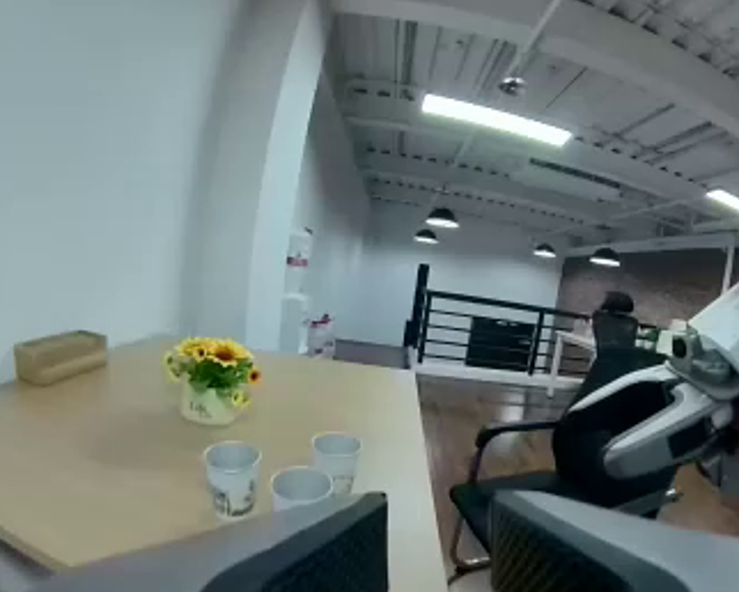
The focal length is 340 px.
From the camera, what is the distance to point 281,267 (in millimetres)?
1989

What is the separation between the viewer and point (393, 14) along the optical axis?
1.747m

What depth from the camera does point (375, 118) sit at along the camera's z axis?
3.538 metres

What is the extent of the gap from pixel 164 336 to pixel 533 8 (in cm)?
249.1

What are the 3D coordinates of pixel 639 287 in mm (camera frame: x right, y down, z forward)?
(3853, -162, 4090)

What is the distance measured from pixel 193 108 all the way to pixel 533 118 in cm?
217.5

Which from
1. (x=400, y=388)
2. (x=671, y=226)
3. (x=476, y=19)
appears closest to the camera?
(x=400, y=388)

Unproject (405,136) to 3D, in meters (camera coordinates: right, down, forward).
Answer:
(0.415, -2.050, 4.228)

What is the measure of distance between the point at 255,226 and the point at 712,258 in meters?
5.240

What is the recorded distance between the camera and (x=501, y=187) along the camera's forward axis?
4453 millimetres

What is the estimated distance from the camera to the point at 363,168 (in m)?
4.764

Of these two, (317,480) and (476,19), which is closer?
(317,480)

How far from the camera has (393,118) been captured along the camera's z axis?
3.516 metres

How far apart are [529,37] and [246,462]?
2.348m

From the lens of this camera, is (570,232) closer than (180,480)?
No

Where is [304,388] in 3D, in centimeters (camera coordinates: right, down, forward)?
(-18.4, 25.5, 94.0)

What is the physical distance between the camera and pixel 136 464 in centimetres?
48.7

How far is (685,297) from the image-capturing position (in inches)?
137.48

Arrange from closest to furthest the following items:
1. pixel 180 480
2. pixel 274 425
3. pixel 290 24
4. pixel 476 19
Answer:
1. pixel 180 480
2. pixel 274 425
3. pixel 290 24
4. pixel 476 19

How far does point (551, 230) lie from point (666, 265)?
1.753 metres

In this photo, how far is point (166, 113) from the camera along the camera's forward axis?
1.146m

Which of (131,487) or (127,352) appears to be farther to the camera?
(127,352)

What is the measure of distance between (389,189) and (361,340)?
221.9 cm
